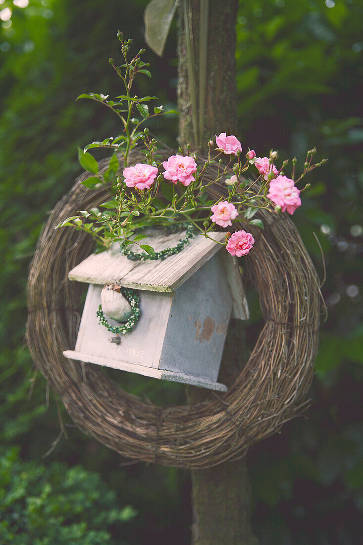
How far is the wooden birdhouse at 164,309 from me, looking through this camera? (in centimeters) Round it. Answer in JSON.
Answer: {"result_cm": 81}
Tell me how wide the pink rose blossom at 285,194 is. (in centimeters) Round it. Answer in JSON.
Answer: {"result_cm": 4}
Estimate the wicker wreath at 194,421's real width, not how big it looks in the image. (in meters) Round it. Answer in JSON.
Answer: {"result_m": 0.43}
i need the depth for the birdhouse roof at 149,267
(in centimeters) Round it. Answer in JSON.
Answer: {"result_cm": 82}
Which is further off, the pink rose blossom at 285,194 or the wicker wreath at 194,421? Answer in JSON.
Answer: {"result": "wicker wreath"}
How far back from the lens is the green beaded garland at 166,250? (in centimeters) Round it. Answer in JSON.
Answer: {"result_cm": 83}
